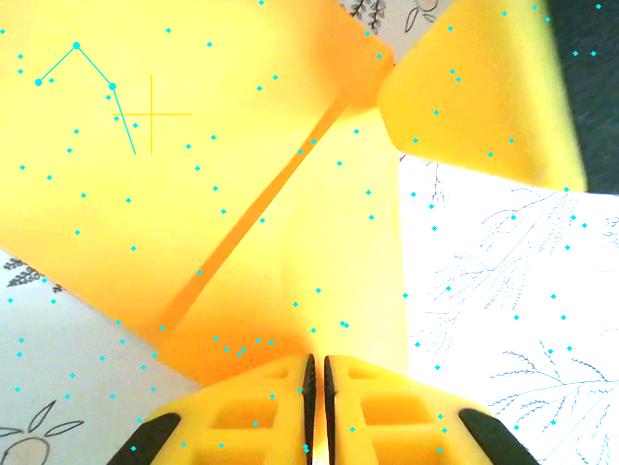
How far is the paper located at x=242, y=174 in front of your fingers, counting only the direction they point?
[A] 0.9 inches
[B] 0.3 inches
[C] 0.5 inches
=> A
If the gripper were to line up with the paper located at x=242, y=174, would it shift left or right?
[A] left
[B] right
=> A
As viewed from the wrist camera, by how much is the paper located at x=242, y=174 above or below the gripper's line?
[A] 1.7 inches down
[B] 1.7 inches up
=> B
